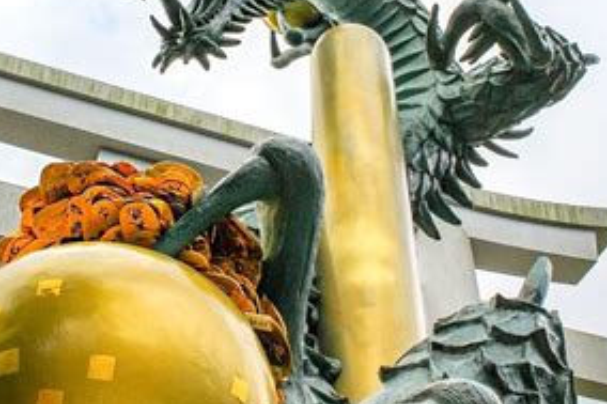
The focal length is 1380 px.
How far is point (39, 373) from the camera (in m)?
2.80
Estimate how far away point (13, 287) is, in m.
2.91
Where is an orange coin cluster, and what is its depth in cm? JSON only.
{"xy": [144, 225], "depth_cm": 309.4}
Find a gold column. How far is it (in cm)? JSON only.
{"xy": [364, 208], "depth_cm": 391.5}
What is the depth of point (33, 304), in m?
2.87
